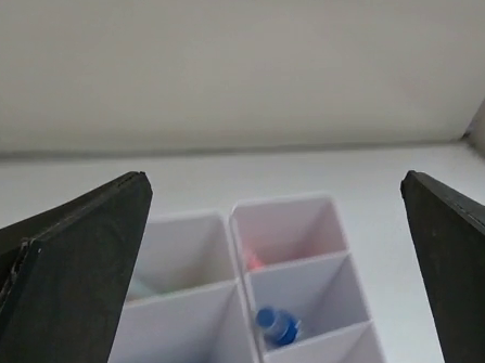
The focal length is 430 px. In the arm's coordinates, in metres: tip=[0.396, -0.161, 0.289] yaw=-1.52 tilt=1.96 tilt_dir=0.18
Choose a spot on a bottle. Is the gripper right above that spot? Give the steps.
Bottle: pixel (279, 325)
Spot straight below the gripper: below the picture
Offset right in the picture ≈ 0.041 m
Offset up in the picture ≈ 0.065 m
Picture right, in the arm's axes = (cos(yaw), sin(yaw)) = (cos(-1.52), sin(-1.52)) = (0.051, -0.999)
Picture up, in the arm's axes = (-sin(yaw), cos(yaw)) = (0.999, 0.051)
Move = offset right · picture right + offset up · picture up = 0.041 · (0.051, -0.999) + 0.065 · (0.999, 0.051) = (0.067, -0.038) m
New position = tip + move = (0.396, -0.161) + (0.067, -0.038) = (0.463, -0.199) m
Distance to move = √(0.067² + (-0.038)²) = 0.077 m
Lined up (within 0.02 m)? 0.077 ≥ 0.02, so no
